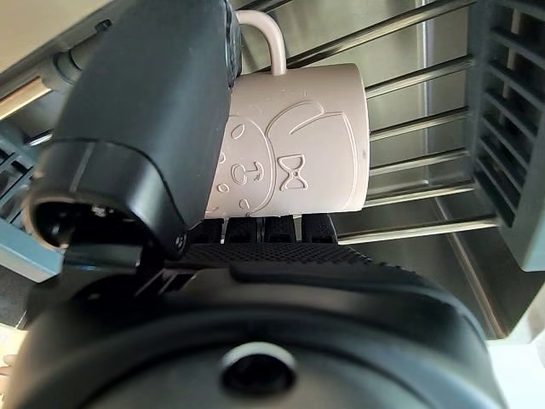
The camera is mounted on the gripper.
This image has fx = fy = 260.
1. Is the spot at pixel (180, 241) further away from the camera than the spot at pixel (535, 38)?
No
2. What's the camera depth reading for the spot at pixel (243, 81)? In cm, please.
9.9 centimeters
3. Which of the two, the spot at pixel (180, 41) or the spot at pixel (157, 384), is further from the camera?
The spot at pixel (180, 41)
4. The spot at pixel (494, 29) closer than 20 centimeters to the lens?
Yes
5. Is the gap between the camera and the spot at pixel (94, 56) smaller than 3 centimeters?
No
